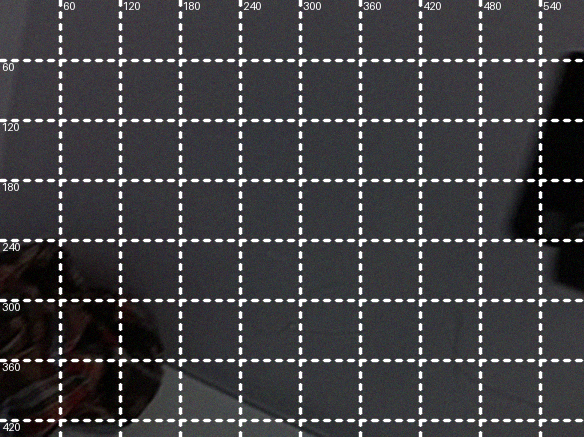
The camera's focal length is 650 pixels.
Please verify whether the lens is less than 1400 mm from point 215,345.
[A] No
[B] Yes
[B] Yes
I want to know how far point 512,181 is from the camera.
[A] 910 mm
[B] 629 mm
[B] 629 mm
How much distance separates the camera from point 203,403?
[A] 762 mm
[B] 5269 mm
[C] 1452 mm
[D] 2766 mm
[A] 762 mm
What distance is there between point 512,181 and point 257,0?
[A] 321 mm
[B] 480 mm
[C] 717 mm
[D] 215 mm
[A] 321 mm
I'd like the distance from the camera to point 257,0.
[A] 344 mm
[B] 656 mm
[B] 656 mm
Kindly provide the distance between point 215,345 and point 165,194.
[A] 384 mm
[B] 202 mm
[B] 202 mm
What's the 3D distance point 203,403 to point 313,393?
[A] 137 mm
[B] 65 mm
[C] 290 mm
[A] 137 mm
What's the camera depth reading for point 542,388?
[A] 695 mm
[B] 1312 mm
[A] 695 mm
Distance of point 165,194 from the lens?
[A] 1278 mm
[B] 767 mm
[B] 767 mm
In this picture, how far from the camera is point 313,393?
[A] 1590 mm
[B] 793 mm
[B] 793 mm
